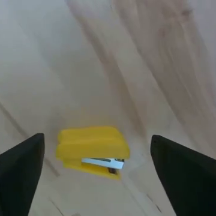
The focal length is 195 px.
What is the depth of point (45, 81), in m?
0.100
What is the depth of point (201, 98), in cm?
10.6
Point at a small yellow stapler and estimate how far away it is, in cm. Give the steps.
Position in the image: (92, 147)
Edge pixels: (58, 140), (129, 156)
Size in pixels = sqrt((129 - 58)**2 + (156 - 140)**2) = 73 px
Real size ~ 3.7 cm
Depth = focal length * real size / size in pixels = 195 * 3.7 / 73 = 9.9 cm
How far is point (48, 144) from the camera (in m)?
0.110
